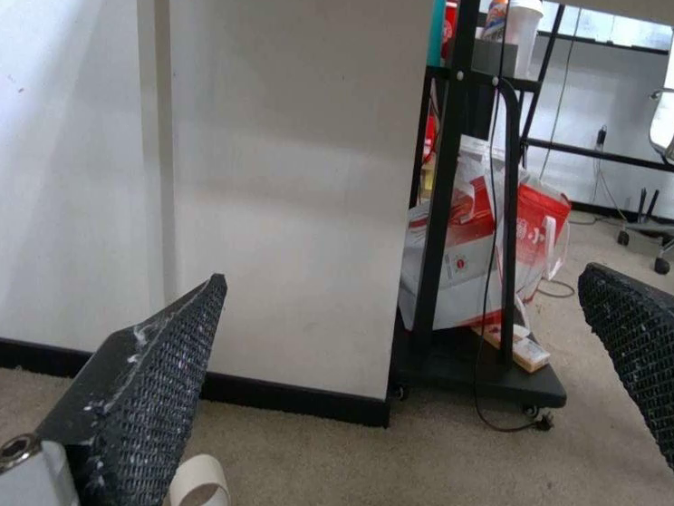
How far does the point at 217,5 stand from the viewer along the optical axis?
73.9cm

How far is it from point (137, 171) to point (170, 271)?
150mm

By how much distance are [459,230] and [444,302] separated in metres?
0.128

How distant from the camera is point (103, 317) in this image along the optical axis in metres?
0.919

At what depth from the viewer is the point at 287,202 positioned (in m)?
0.820

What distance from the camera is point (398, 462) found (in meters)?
0.855

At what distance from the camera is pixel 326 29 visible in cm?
73.7

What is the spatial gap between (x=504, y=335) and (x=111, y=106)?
87.3 centimetres

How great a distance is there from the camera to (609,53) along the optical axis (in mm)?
2485

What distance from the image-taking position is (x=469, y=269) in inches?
38.81

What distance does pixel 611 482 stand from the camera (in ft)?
2.883

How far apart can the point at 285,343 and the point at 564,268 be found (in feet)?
4.690

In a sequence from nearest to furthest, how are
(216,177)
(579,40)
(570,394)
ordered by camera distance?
(216,177)
(570,394)
(579,40)

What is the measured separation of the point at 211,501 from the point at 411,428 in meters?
0.423

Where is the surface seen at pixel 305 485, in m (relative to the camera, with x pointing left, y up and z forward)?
(0.054, -0.313, 0.798)

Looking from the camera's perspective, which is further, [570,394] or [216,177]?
[570,394]

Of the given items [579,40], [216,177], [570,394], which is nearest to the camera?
[216,177]

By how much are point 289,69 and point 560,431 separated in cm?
83.9

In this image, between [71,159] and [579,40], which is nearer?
[71,159]

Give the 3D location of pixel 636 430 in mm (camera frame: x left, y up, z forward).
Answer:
(-729, -324, 1021)

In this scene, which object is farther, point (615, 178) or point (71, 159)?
point (615, 178)

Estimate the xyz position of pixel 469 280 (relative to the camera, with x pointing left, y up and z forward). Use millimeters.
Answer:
(-304, -48, 992)

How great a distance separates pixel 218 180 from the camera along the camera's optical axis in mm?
817
